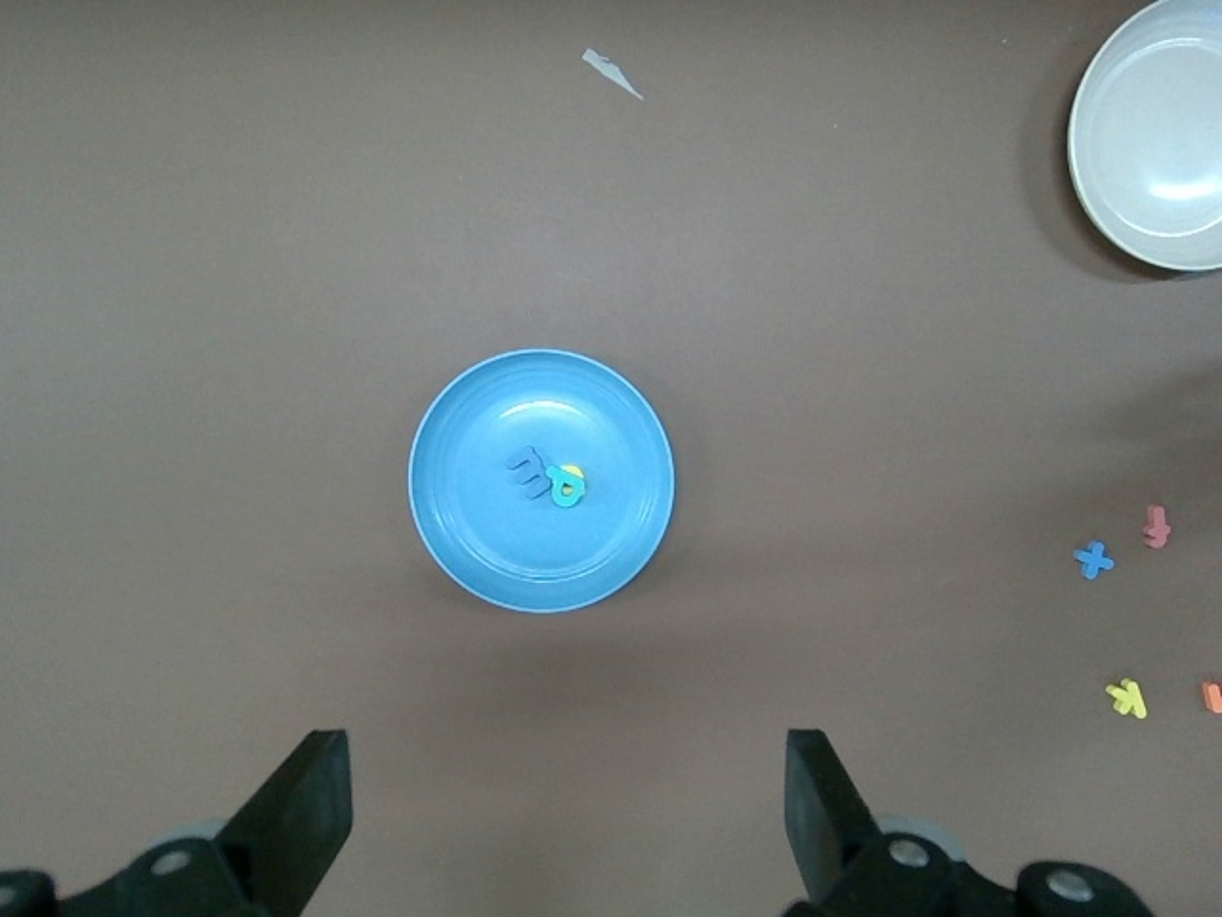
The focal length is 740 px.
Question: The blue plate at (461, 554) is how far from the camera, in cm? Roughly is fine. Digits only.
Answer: 56

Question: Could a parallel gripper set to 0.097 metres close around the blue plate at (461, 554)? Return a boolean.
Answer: false

